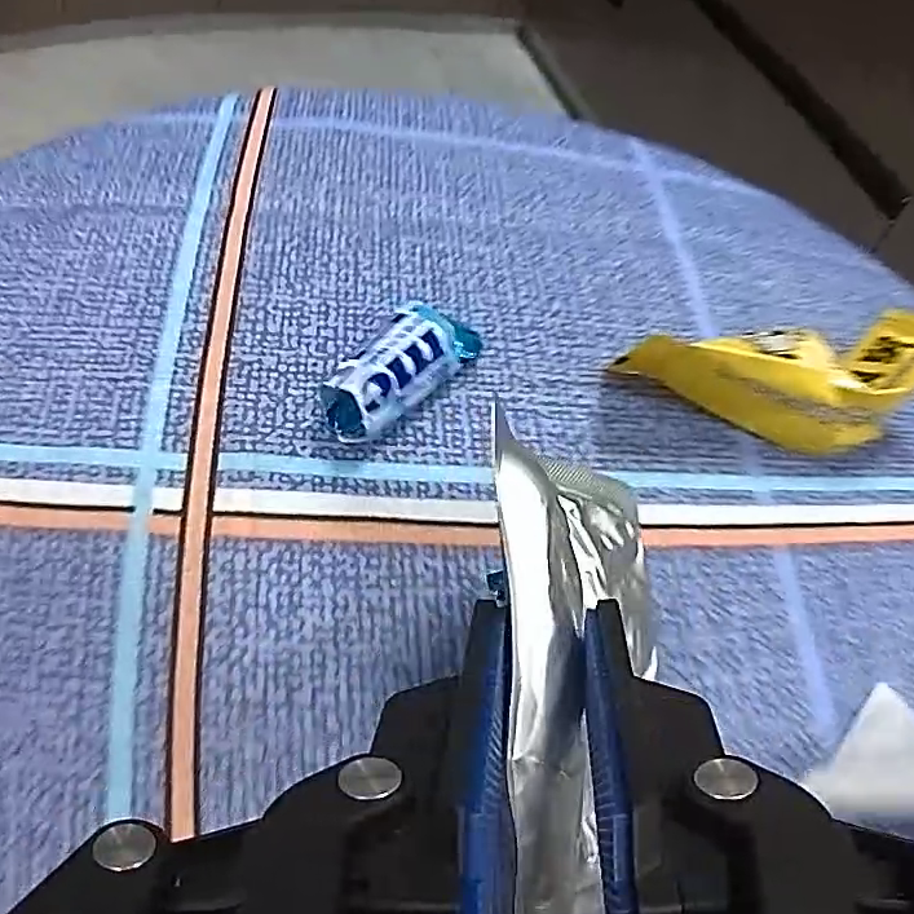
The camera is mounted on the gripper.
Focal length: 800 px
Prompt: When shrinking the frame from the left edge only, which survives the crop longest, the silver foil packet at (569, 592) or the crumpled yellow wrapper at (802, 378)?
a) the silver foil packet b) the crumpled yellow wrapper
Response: b) the crumpled yellow wrapper

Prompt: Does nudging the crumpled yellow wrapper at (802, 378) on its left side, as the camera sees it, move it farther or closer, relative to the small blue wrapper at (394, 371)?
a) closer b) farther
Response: b) farther

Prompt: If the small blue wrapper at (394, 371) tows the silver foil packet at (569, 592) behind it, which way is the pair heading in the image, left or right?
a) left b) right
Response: a) left

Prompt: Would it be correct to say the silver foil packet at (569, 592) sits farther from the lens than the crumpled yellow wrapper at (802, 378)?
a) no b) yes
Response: a) no

